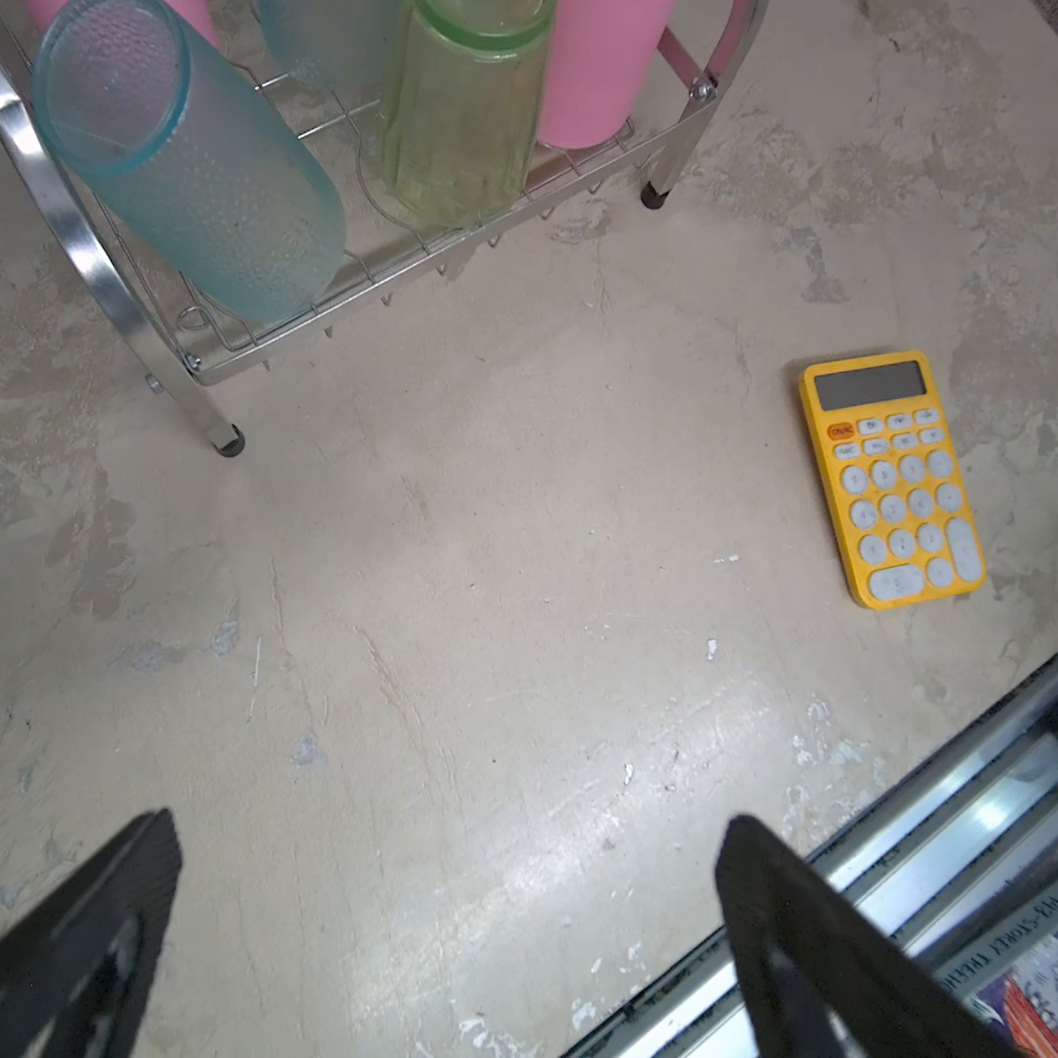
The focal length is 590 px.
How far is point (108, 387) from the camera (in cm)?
33.0
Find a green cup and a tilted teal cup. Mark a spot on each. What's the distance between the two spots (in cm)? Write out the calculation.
Green cup: at (461, 111), depth: about 25.3 cm
Tilted teal cup: at (189, 175), depth: about 20.1 cm
Gap in the image plane: about 10.8 cm
Depth gap = 25.3 - 20.1 = 5.2 cm
Total distance = sqrt(gap in the image plane^2 + depth gap^2) = sqrt(10.8^2 + 5.2^2) = 12.0 cm
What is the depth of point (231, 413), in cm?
33.4
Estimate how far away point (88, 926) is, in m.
0.073
